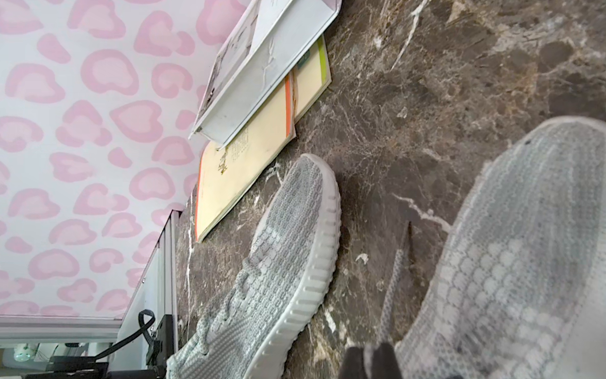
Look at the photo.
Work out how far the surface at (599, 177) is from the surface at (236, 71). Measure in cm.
37.7 cm
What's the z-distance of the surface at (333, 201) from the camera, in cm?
25.6 cm
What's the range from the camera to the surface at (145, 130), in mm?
632 mm
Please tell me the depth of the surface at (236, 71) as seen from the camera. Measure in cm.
41.0 cm
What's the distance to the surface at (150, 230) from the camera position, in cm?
74.1 cm
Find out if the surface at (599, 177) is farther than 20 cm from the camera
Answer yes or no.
No
